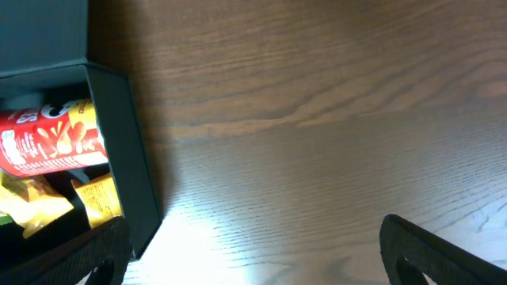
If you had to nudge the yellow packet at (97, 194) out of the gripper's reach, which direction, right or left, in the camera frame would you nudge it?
Left.

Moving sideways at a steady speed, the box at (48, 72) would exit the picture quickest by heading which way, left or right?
Left.

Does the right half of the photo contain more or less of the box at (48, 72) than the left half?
Less.

